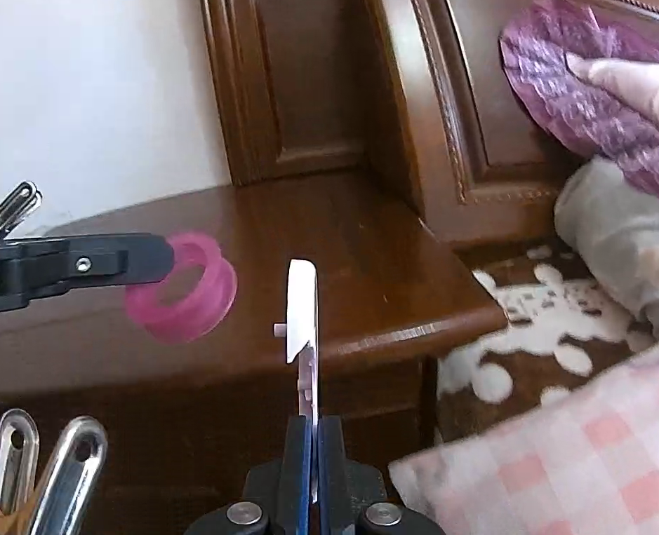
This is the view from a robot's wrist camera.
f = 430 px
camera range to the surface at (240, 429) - 25 centimetres.
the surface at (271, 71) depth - 49 centimetres.
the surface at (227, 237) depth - 37 centimetres.
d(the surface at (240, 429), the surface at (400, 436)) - 11 centimetres.
